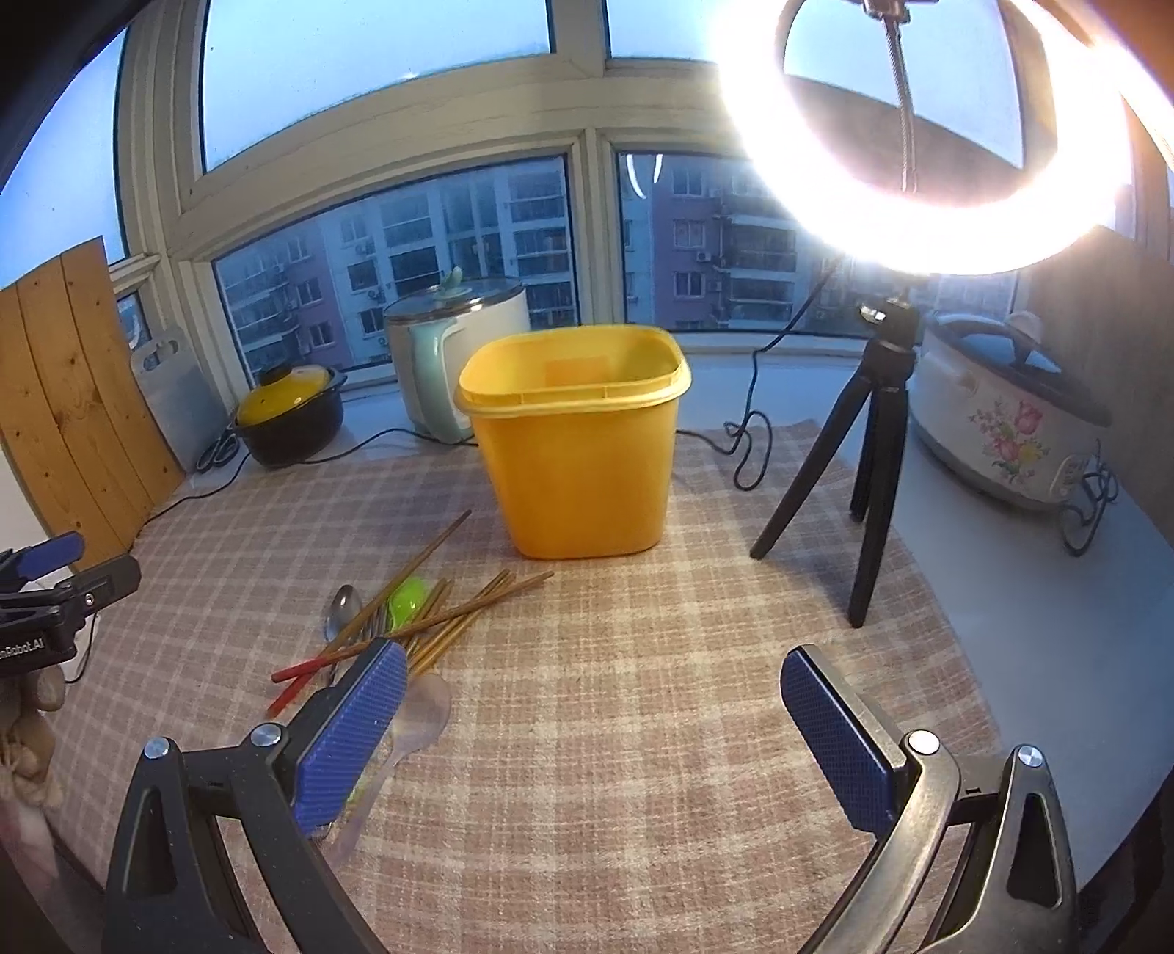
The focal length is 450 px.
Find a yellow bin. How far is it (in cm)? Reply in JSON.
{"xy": [572, 412], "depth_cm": 24.4}
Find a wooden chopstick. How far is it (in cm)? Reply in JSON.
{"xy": [315, 664], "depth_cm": 25.2}
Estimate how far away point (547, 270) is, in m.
0.587
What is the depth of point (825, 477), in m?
0.392
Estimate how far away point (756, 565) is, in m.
0.318
